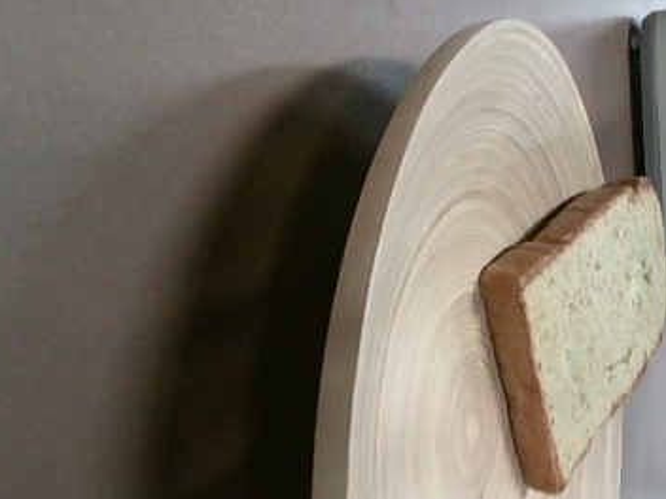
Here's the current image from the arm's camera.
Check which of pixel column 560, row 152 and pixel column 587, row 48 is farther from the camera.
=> Pixel column 587, row 48.
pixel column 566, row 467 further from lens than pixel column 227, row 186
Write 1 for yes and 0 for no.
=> 1
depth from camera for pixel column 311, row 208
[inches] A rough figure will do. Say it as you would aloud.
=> Nine inches.
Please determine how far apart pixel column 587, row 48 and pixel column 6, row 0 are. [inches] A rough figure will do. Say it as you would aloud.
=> Nineteen inches.
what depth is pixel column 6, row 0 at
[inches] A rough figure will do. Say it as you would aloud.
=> Six inches.
